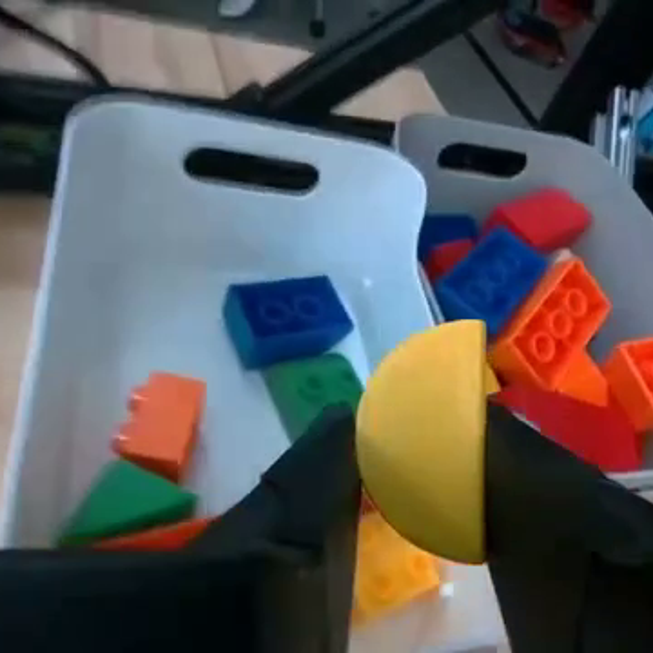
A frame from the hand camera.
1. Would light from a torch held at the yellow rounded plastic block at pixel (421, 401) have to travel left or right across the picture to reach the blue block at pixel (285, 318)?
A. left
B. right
A
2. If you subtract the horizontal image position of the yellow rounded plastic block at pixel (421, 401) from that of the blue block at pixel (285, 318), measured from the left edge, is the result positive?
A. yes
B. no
B
